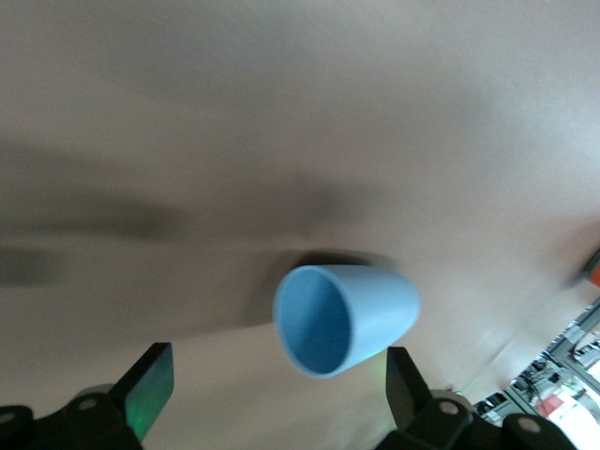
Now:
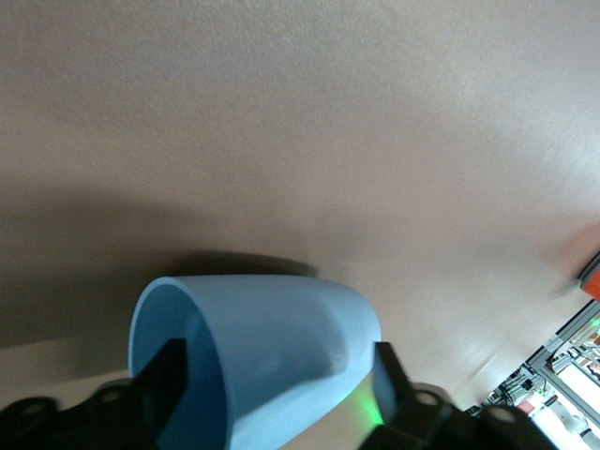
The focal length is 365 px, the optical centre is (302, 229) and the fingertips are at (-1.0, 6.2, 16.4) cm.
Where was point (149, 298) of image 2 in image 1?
[296, 278]
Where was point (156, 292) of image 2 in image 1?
[301, 274]
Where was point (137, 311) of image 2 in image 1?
[284, 285]
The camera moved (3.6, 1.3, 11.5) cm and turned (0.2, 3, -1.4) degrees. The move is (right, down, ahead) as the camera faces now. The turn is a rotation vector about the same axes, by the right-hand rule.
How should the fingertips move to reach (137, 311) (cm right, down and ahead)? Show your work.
Same point in image 1: (284, 285)
Lens distortion: small
With the camera's turn undone = (284, 285) rotated by (-0.2, -3, 1.4) degrees = (263, 286)
Disparity in x = 263 - 137 = 126 px
Pixels from centre = 263 - 302 = -39 px
Depth = (focal length * move right - pixels from centre * move ahead) / disparity = (365 * 3.6 - (-39) * 11.5) / 126 = (1314 - (-448.5)) / 126 = 1762.5 / 126 = 14.0 cm
Right of the camera = (x - centre x) * depth / focal length = (137 - 302) * 14.0 / 365 = -6.3 cm
Down from the camera = (y - centre y) * depth / focal length = (311 - 229) * 14.0 / 365 = 3.1 cm
Offset = (right, down, depth) - fingertips = (-6.3, 3.1, 14.0) - (-1.0, 6.2, 16.4) = (-5.3, -3.1, -2.4) cm
Would the fingertips close on that exact spot? no
